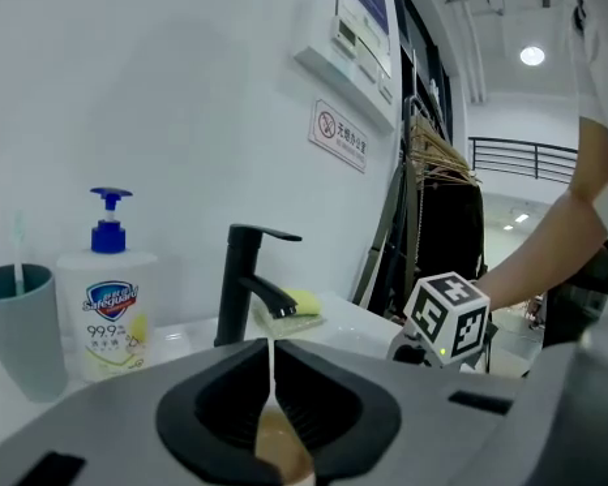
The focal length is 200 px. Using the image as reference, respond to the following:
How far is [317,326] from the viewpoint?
0.364m

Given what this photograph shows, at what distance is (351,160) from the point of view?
0.536 meters

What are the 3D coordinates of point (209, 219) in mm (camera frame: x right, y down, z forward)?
(-148, -38, 284)

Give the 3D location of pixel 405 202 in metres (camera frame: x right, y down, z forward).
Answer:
(0.347, -0.137, 0.648)

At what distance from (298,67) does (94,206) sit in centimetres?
46.4

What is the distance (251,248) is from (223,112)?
0.231 meters

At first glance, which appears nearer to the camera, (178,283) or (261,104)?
(178,283)

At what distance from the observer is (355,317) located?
0.445 meters

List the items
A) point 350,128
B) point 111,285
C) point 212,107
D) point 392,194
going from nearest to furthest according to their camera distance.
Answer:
point 111,285 → point 212,107 → point 350,128 → point 392,194

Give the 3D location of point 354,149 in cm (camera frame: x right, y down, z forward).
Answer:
(14.9, -26.8, 53.7)

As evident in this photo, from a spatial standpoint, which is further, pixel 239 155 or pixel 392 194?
pixel 392 194

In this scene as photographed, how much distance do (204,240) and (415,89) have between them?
2.305 meters

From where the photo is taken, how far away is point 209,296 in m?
0.302

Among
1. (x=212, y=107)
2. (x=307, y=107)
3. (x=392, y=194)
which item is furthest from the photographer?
(x=392, y=194)

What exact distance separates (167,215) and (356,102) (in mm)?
557

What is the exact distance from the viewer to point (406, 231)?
0.666m

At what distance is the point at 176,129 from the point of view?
22.2 cm

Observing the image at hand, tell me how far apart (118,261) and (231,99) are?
0.300m

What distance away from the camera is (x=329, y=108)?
17.21 inches

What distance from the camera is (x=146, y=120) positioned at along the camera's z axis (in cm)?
18.8

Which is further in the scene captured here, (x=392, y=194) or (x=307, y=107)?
(x=392, y=194)

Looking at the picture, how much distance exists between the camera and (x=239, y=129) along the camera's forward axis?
0.292 m

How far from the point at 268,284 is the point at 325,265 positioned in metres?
0.338
